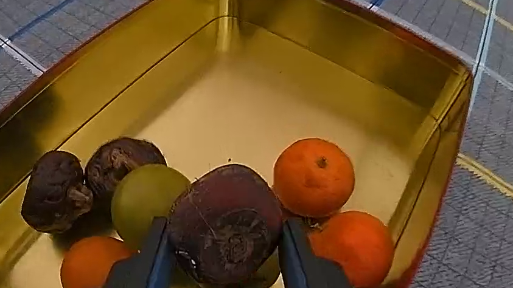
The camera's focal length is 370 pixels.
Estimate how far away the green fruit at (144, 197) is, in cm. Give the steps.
Real size ≈ 3.4 cm
Endpoints: (115, 230), (172, 168)
Size in pixels = √((172 − 115)² + (230 − 168)²) = 84 px
Depth = focal length × real size / size in pixels = 370 × 3.4 / 84 = 15.0 cm
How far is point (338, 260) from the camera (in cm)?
12.7
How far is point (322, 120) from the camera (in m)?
0.210
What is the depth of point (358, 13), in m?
0.202
